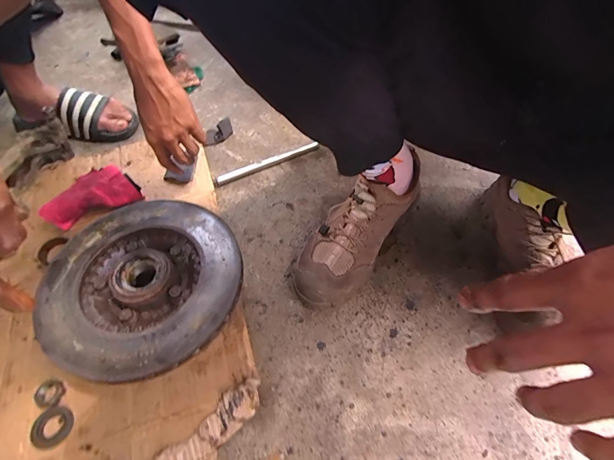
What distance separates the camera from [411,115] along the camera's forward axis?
14.77 inches

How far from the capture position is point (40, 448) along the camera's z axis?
15.27 inches

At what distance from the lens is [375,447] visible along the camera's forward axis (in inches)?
15.28

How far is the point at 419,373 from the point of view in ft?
1.42

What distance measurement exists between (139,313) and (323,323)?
0.24 metres

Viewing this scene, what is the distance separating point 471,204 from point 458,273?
0.15m

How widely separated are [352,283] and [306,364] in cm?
12.5

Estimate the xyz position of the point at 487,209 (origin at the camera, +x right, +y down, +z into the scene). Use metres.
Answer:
(0.306, -0.035, 0.580)

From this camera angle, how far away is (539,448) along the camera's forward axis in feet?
1.25

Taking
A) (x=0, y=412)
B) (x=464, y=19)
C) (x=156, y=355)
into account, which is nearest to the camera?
(x=464, y=19)

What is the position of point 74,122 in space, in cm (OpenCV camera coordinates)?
(-46.7, -21.5, 69.2)

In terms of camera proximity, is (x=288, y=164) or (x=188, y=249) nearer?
(x=188, y=249)

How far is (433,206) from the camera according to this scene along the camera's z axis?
0.60 m

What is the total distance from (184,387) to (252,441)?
0.11 metres

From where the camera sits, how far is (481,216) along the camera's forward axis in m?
0.57

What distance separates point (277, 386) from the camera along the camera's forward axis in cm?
43.2

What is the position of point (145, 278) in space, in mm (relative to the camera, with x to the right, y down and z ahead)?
(-217, 66, 458)

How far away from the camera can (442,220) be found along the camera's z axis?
580mm

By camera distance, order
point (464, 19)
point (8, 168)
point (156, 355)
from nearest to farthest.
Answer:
point (464, 19)
point (156, 355)
point (8, 168)

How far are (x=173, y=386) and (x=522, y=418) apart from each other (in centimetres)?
42.5

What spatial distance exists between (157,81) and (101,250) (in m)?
0.24

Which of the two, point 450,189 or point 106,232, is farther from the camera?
point 450,189

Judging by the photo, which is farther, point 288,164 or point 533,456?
point 288,164
